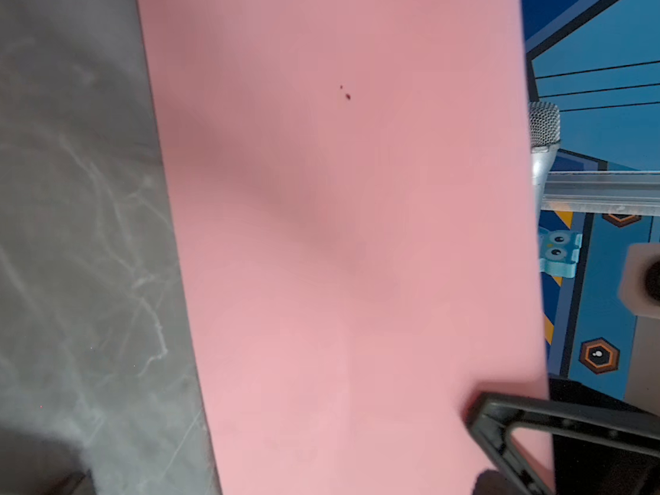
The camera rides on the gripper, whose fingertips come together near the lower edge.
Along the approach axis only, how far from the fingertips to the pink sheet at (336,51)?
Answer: 8 cm.
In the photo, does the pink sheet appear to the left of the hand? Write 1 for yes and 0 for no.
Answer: 0
